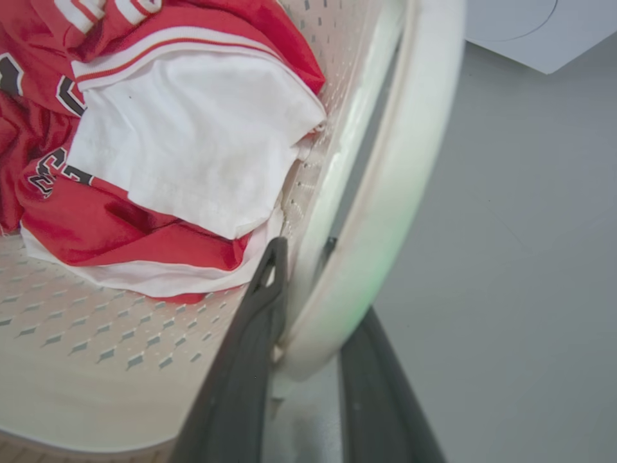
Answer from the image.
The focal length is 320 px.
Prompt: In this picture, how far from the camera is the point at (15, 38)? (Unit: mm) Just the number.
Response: 193

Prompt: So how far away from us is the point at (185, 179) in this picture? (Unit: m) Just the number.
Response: 0.198

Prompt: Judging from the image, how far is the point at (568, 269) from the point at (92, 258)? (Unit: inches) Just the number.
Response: 19.8

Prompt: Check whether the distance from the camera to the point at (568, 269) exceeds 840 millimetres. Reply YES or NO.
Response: NO.

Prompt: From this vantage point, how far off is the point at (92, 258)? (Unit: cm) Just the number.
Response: 19.1

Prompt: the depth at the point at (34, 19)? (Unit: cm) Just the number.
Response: 18.9

